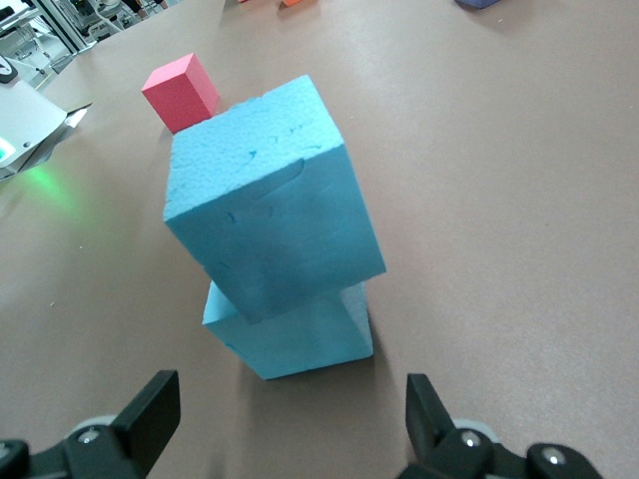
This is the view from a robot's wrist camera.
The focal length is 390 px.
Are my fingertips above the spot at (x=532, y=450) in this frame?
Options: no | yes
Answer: yes
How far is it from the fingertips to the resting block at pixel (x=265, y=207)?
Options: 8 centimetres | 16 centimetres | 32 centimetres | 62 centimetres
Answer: 8 centimetres
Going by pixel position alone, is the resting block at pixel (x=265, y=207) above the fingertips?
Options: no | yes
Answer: yes
